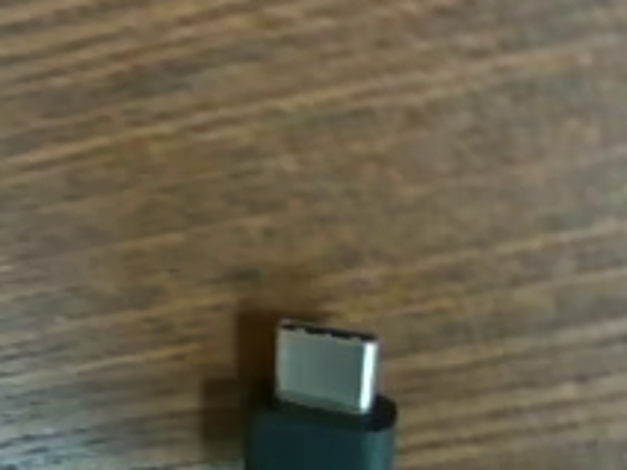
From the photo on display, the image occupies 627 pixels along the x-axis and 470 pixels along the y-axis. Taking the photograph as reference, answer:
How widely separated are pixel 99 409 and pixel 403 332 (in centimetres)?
2.7

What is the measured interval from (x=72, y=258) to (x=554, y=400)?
1.65 inches

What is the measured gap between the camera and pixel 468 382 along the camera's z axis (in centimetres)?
8.1

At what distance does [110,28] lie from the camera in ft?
0.236

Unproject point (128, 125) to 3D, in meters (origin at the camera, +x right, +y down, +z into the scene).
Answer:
(-0.014, -0.008, 0.074)

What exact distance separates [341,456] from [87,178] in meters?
0.030

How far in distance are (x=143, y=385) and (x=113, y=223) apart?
15mm

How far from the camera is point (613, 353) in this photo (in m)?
0.079

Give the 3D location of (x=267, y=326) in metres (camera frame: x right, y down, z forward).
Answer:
(-0.004, 0.008, 0.079)

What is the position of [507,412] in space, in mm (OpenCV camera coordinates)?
(17, 15, 81)

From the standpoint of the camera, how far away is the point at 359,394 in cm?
7.8

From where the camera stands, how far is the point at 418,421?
8.2 centimetres

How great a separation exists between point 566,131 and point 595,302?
15 mm

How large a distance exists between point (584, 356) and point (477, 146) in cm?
2.0

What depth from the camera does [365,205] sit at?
0.249 ft

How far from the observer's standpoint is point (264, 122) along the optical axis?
0.074 m

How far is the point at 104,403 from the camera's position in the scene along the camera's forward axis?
3.23 inches

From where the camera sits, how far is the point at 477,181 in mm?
75
